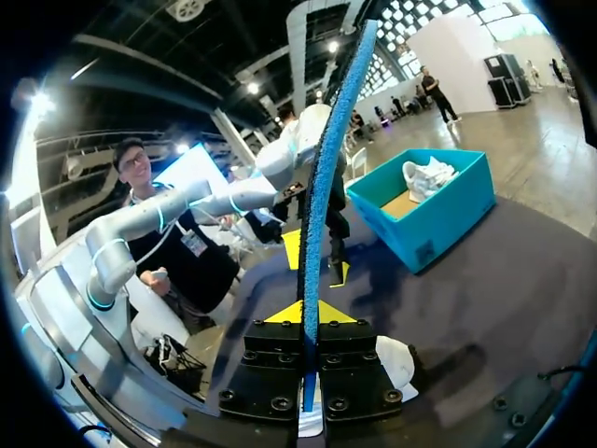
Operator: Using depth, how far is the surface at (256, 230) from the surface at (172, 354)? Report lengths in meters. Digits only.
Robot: 2.60
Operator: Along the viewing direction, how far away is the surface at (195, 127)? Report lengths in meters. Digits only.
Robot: 5.18
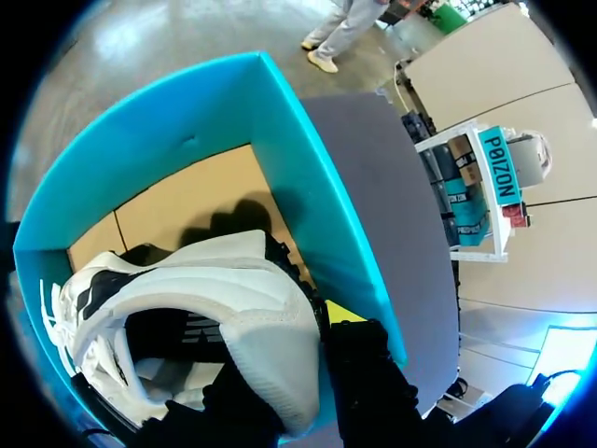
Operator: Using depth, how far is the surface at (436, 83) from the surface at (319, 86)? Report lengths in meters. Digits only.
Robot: 1.22
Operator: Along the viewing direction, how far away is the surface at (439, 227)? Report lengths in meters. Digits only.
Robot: 0.37
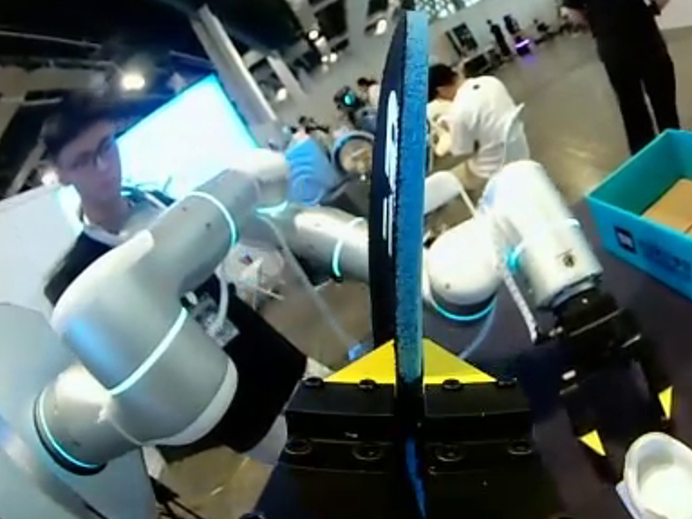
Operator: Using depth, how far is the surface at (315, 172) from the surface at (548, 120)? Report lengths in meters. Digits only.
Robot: 2.69
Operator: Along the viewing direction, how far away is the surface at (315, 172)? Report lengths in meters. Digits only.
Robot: 3.14
